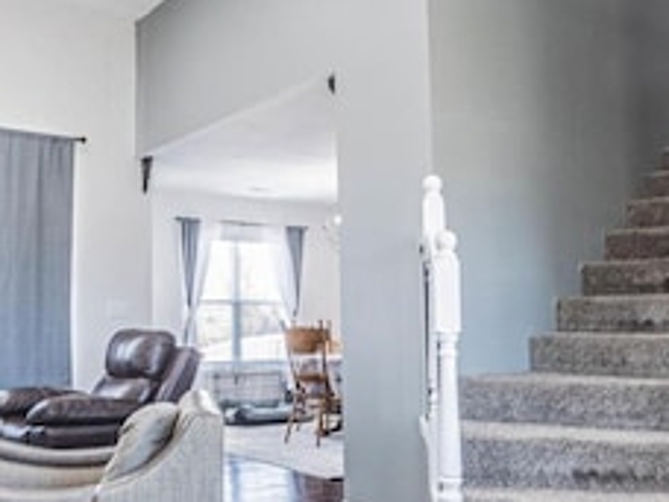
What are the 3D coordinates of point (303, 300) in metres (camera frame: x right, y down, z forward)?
(-0.49, 0.63, 9.29)

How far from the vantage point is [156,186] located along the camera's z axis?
761cm

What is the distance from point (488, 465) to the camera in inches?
124

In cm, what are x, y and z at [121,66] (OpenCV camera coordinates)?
(-189, -160, 621)

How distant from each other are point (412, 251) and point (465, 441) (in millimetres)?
1067

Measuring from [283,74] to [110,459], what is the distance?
311 centimetres

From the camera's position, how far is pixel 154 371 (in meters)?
4.77

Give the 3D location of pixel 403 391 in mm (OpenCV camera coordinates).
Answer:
(300, 722, 3869)

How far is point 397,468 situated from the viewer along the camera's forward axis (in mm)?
3853

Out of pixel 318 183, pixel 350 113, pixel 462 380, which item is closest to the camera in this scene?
pixel 462 380

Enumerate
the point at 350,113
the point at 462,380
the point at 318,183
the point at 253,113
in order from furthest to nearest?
the point at 318,183, the point at 253,113, the point at 350,113, the point at 462,380

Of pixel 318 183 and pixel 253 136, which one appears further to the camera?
pixel 318 183

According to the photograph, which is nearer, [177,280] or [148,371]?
[148,371]

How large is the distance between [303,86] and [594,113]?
1635 millimetres

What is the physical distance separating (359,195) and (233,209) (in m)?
4.69

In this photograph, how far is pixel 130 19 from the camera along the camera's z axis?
20.6ft

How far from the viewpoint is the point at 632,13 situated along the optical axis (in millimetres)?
4890

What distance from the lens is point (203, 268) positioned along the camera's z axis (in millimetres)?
8356

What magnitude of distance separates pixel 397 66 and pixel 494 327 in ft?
4.70

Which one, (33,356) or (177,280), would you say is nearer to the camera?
(33,356)

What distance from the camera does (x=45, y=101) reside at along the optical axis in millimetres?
5702

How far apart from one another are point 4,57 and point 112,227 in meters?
1.60

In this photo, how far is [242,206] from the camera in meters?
8.76
